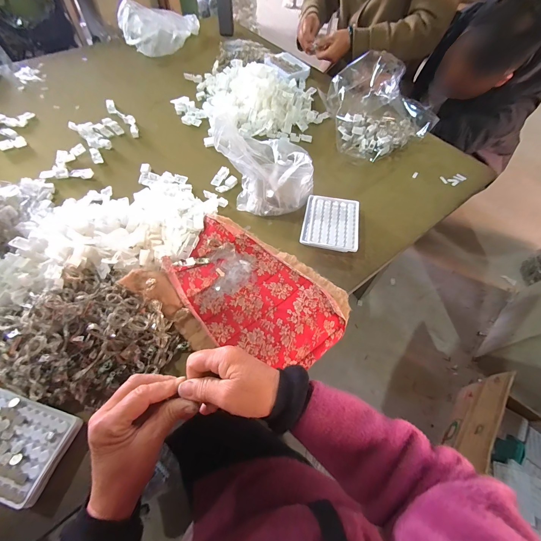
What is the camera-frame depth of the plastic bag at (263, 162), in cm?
53.9
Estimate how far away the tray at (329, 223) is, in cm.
55.9
